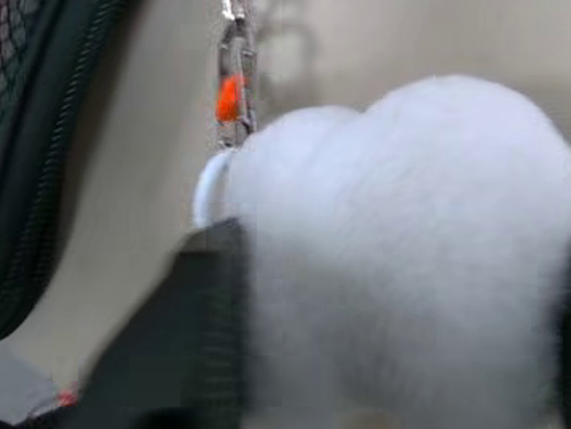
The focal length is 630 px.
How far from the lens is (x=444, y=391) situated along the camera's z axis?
7.9 centimetres

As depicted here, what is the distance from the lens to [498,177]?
0.077 metres

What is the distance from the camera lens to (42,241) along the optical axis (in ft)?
0.524

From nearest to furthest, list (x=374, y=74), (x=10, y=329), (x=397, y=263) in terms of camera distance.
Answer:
(x=397, y=263)
(x=374, y=74)
(x=10, y=329)

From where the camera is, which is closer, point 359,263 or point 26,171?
point 359,263

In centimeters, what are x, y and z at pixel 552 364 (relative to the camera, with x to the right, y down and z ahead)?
(3.5, 1.9, 8.0)

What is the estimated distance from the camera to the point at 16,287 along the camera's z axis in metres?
0.159

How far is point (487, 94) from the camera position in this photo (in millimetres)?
85

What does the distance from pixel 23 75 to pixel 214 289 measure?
0.087 metres

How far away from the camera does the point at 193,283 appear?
7.8cm

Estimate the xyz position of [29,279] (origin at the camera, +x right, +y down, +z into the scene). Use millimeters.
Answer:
(-64, 16, 163)

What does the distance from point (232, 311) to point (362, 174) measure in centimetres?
2.4

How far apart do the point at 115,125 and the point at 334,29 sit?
6.3cm

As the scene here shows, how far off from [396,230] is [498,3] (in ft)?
0.223

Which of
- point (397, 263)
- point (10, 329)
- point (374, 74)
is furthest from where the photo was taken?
point (10, 329)

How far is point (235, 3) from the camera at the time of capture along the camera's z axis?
142mm

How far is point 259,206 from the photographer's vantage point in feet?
0.296

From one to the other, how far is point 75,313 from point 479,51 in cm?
11.8

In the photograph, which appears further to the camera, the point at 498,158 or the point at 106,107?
the point at 106,107

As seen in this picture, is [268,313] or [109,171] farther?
[109,171]

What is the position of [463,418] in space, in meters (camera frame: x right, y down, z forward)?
(0.022, 0.026, 0.079)

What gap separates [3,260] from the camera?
0.150m
